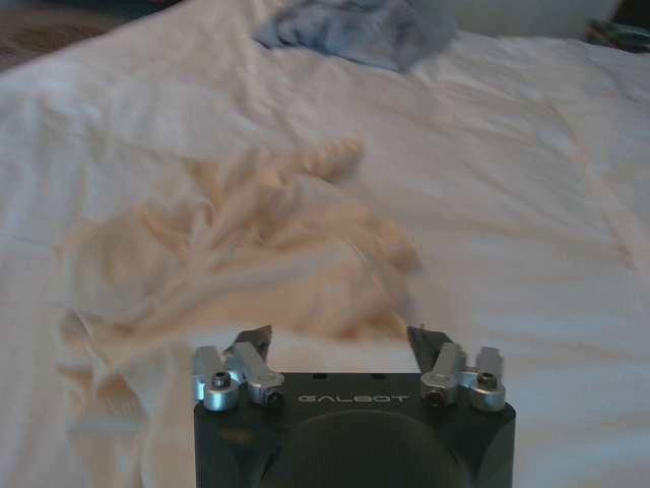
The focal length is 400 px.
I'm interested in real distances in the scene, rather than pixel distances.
Tell me how far it is between the point at (x=398, y=261) and the point at (x=56, y=390).
In the real scene, the point at (x=398, y=261) and the point at (x=56, y=390) are separated by 34.3 centimetres, point to point.
Straight-line distance, the point at (x=557, y=315) to the point at (x=68, y=409)?
From the point at (x=557, y=315) to the point at (x=68, y=409) it is 47.4 centimetres.
the point at (x=241, y=190) further than 61 centimetres from cam
Return a boolean.
false
Range to the point at (x=557, y=315)?
The camera sees the point at (x=557, y=315) at a depth of 42.8 centimetres.
closer one? the point at (x=629, y=365) / the point at (x=68, y=409)
Looking at the point at (x=629, y=365) and the point at (x=68, y=409), what sits nearer the lens is the point at (x=68, y=409).
please estimate depth for the point at (x=56, y=390)
The camera is separated from the point at (x=56, y=390) by 32.2 centimetres.
So how far away from us is the point at (x=398, y=261) in this picture?
The depth of the point at (x=398, y=261) is 44.6 centimetres.
